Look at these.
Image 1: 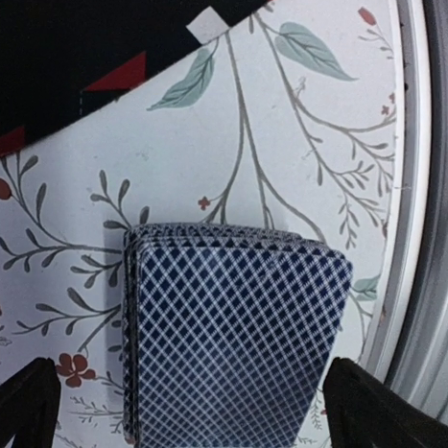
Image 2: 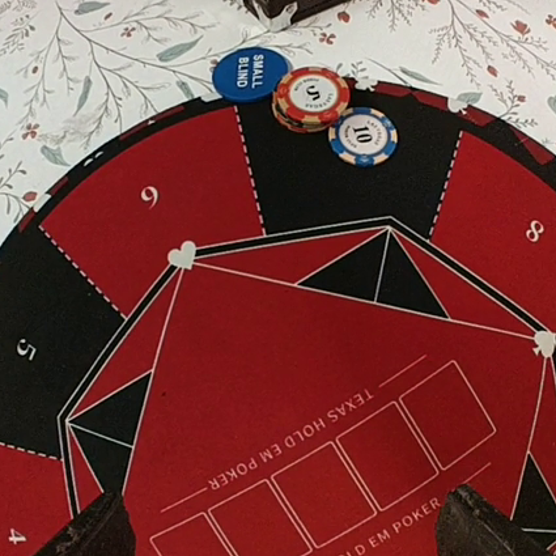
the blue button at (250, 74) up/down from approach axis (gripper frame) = Up by 9.9 cm.
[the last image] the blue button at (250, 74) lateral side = Left.
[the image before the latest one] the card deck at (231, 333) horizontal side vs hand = Right.
